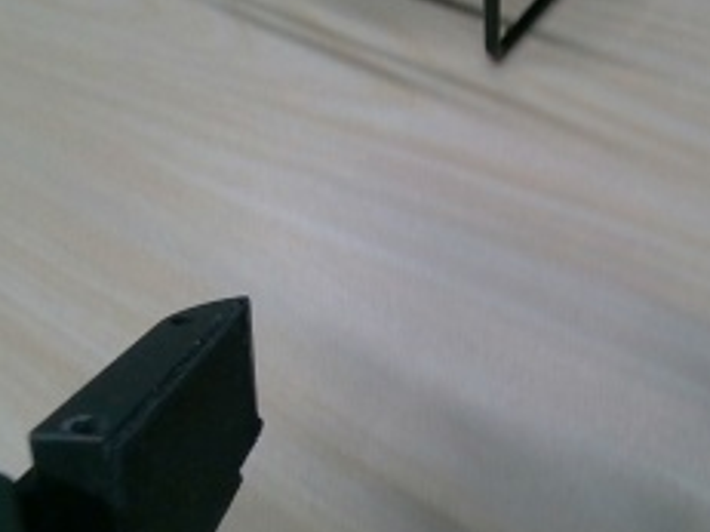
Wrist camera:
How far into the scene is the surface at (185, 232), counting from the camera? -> 17.2 centimeters
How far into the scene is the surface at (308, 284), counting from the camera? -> 15.8 centimeters
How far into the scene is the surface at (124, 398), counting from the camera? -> 7.2 centimeters
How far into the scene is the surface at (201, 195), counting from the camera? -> 17.8 centimeters
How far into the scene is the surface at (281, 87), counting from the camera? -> 19.5 centimeters
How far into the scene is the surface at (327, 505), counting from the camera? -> 12.9 centimeters
